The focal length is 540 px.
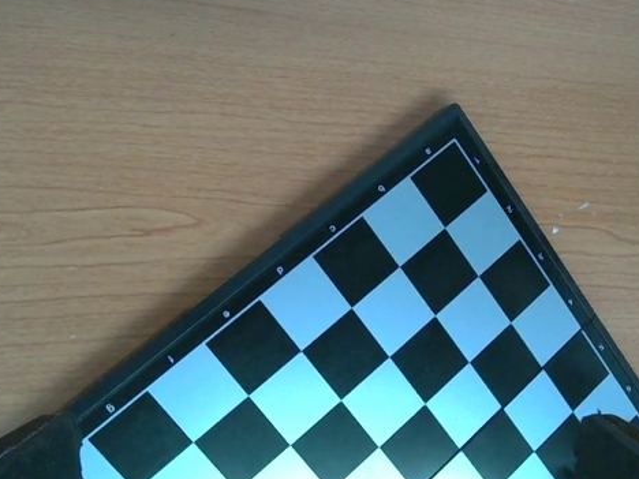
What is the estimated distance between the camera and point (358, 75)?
0.28 m

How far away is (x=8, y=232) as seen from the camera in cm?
23.5

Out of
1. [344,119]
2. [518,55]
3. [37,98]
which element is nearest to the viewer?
[37,98]

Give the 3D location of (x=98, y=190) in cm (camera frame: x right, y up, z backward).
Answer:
(-10.0, 2.2, -24.4)

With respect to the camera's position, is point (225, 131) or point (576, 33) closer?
point (225, 131)

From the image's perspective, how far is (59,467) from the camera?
8.7 cm

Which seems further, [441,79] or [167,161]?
[441,79]

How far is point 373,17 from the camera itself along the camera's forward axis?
0.28 meters

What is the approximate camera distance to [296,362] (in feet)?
0.82

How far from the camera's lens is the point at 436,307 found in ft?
0.88

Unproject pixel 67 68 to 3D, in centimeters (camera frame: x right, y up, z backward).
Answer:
(-11.3, 7.7, -24.2)

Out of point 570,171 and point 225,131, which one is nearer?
point 225,131

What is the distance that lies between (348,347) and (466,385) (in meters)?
0.07

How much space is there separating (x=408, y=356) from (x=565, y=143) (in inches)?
6.17

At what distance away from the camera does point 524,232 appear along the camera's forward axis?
0.926ft

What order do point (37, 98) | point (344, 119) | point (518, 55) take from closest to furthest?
point (37, 98)
point (344, 119)
point (518, 55)

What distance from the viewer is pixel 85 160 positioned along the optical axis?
9.57 inches

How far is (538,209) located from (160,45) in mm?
218

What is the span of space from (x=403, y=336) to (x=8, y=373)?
0.595ft

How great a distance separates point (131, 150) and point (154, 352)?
0.09m

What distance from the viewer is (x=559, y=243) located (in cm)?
30.6

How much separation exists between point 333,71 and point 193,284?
0.13 meters

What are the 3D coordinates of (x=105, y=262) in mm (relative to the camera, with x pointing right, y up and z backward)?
(-98, -11, -244)
